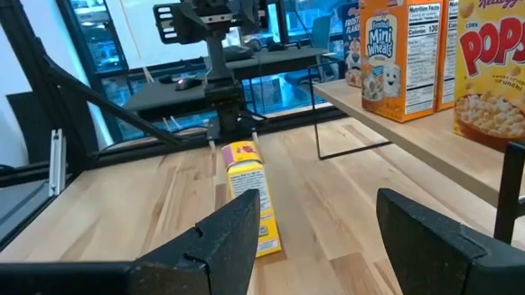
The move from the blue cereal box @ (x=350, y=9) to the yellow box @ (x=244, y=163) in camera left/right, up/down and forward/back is 5 inches left, 9 inches down and 4 inches back.
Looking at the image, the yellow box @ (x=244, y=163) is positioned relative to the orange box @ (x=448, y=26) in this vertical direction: down.
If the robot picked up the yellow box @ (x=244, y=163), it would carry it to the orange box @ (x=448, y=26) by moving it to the right in the frame.
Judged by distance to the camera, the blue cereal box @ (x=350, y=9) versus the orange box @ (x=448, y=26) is farther.
